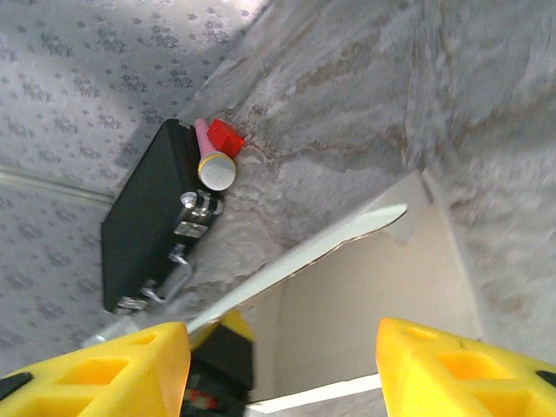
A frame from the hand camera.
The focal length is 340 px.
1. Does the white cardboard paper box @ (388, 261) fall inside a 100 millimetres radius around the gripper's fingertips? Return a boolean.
false
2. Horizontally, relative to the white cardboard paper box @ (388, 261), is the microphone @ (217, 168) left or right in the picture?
left
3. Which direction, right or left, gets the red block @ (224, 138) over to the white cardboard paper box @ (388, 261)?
right
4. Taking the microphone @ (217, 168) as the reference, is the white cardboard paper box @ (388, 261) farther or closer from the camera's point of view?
closer
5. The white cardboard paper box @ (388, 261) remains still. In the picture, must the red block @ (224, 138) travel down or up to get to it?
down
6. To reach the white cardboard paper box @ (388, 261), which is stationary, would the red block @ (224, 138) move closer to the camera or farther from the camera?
closer
